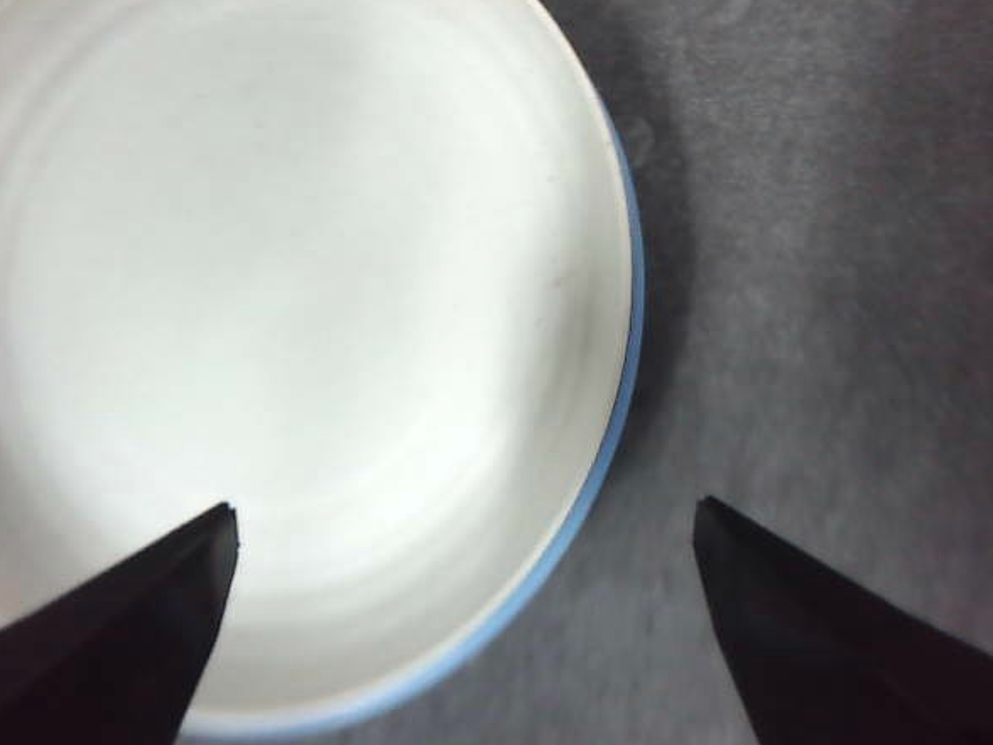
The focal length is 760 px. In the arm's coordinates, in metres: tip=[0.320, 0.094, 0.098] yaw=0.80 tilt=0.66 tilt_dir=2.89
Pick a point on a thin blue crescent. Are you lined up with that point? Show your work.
Thin blue crescent: at (632, 277)
Going straight down, the gripper lands at: (548, 516)
Offset right in the image ≈ 0.021 m
Offset up in the image ≈ 0.052 m
Image right, in the arm's axes = (cos(yaw), sin(yaw)) = (cos(0.80), sin(0.80)) = (0.697, 0.717)
Image up, in the arm's axes = (-sin(yaw), cos(yaw)) = (-0.717, 0.697)
Move = offset right × image right + offset up × image up = 0.021 × (0.697, 0.717) + 0.052 × (-0.717, 0.697) = (-0.023, 0.051) m
Target = tip + move = (0.320, 0.094) + (-0.023, 0.051) = (0.297, 0.145) m
Length of the move = √((-0.023)² + 0.051²) = 0.056 m
Lined up (within 0.02 m)? 0.056 ≥ 0.02, so no
